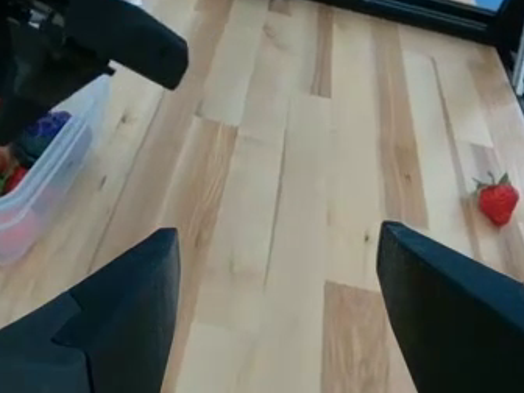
- the red strawberry at (496, 194) left or right of hand: Right
- forward end effector travel left to the red strawberry at (496, 194): 307 millimeters
